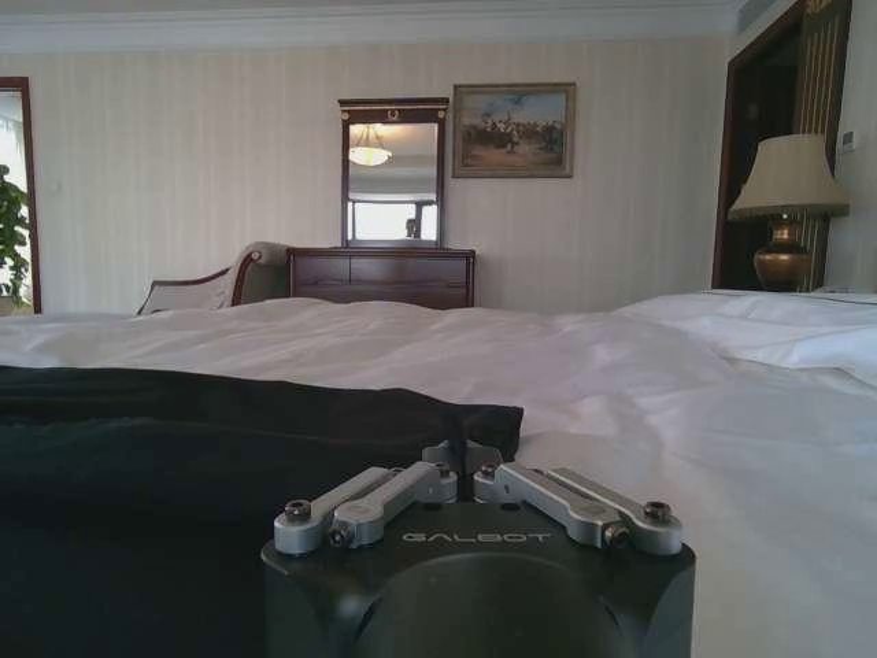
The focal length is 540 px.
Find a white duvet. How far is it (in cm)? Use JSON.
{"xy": [726, 407], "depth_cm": 45.4}
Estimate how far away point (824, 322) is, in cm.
73.7
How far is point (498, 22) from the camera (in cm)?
352.7
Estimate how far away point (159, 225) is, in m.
3.900
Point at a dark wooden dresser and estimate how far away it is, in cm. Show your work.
Location: (425, 277)
Opposite edges: (290, 273), (473, 280)
Size in the image = √((473 - 290)² + (280 - 273)²) = 183 px
True size ≈ 113.8 cm
Depth = focal length · true size / size in the image = 540 · 113.8 / 183 = 335.8 cm
